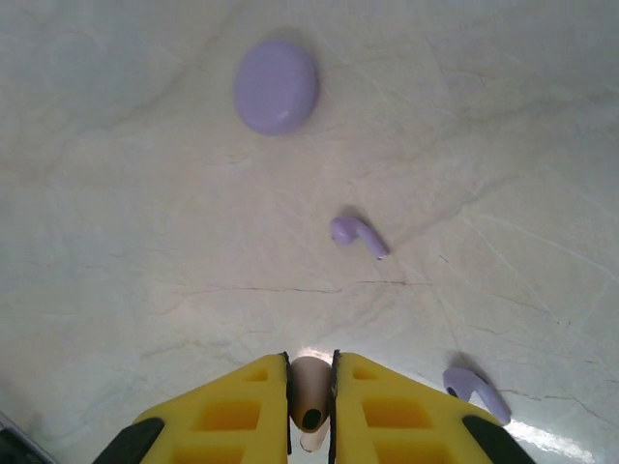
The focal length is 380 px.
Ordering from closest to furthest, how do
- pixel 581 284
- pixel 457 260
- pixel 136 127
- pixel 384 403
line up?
1. pixel 384 403
2. pixel 581 284
3. pixel 457 260
4. pixel 136 127

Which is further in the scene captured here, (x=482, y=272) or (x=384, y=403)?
(x=482, y=272)

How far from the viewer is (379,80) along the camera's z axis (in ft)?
0.61

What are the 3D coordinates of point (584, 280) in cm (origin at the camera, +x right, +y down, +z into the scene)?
(11.2, 1.9, 15.0)

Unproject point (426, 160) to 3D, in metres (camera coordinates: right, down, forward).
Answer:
(0.057, -0.034, 0.178)

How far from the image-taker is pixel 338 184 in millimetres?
202

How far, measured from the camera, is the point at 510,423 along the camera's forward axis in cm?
16.9

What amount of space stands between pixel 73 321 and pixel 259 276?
9.33 inches

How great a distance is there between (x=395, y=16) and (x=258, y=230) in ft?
0.44

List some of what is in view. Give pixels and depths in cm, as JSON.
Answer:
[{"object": "purple earbud", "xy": [357, 235], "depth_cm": 19.5}, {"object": "purple case", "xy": [278, 87], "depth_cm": 19.4}, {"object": "pink earbud", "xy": [309, 396], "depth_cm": 8.4}]

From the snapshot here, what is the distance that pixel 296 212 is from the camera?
0.22m

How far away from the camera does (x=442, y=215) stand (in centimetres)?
17.6

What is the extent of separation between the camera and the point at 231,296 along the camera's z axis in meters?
0.25

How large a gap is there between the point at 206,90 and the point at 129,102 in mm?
82

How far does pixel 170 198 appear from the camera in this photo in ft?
0.89

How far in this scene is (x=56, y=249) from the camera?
365 mm

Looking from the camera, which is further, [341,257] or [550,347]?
[341,257]

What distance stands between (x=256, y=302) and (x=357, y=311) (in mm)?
69
